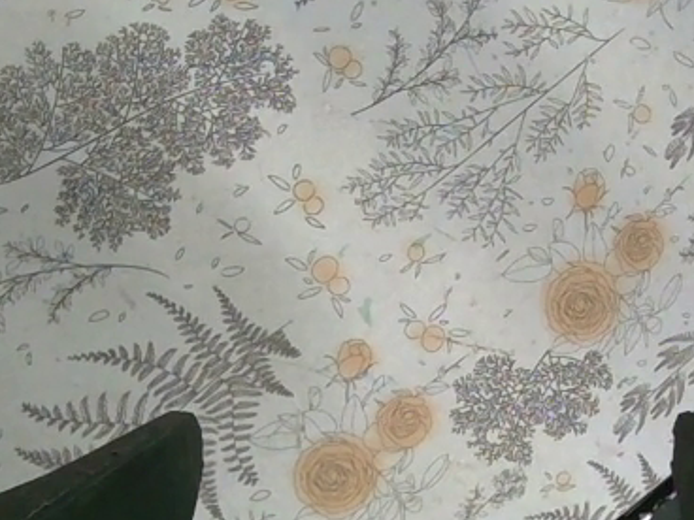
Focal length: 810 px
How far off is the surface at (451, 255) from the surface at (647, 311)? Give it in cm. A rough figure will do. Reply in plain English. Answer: Around 11 centimeters, point to point.
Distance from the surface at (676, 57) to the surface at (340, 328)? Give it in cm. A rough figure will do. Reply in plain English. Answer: It's about 21 centimeters.
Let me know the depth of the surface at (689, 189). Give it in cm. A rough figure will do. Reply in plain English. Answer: About 40 centimeters.
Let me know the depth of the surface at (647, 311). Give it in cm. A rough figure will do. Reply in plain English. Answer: Around 40 centimeters.
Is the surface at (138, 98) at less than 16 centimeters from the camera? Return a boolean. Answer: false
